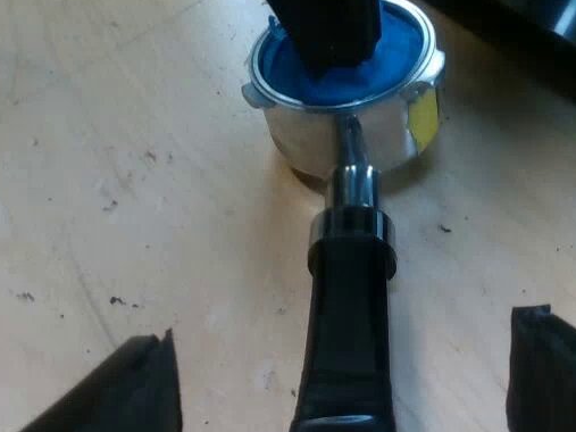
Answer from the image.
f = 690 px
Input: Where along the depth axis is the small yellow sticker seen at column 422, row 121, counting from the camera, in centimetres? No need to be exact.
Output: 21
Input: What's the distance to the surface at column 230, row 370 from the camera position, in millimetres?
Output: 200
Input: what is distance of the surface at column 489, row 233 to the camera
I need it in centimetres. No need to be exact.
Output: 22
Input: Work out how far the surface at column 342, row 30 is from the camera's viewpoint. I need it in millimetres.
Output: 189
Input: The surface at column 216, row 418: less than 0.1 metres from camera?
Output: No
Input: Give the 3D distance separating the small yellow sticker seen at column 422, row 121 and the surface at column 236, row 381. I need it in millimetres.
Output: 95
